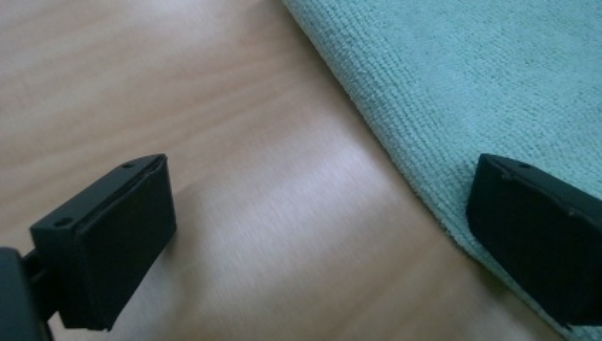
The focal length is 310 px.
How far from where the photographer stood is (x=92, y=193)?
6.3cm

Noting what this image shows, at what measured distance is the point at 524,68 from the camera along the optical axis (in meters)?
0.110

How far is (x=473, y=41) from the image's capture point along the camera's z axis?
11.4cm

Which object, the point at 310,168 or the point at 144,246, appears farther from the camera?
the point at 310,168

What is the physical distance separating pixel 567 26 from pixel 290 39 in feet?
0.362

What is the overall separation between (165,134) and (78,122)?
1.30 inches

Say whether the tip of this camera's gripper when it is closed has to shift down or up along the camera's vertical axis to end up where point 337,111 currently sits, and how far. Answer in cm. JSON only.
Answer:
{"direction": "up", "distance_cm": 2.4}

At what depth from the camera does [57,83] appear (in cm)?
11.8

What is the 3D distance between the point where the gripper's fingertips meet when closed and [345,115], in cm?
2.3

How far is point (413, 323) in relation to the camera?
87mm

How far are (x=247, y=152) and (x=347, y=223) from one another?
42mm

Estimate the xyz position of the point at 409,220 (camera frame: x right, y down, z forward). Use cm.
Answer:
(3.5, 1.6, 9.9)

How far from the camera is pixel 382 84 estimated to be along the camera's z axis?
96mm

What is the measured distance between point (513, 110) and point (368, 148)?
4.9 centimetres

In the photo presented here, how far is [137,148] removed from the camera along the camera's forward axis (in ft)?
0.354

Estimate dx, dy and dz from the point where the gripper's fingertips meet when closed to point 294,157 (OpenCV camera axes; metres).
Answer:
(-0.012, -0.007, -0.004)

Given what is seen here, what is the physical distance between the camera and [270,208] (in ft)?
0.328

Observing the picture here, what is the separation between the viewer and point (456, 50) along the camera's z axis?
11.1 cm

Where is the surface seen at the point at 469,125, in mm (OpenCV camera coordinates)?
(53, -14, 97)

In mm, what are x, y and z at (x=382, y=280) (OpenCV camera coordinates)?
(24, 33, 92)

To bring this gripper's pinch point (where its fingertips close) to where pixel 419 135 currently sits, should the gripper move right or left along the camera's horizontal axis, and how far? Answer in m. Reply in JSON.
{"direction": "right", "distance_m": 0.026}

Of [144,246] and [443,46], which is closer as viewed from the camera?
[144,246]

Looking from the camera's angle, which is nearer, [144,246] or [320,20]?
[144,246]

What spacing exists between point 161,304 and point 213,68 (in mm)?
86

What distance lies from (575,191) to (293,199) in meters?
0.071
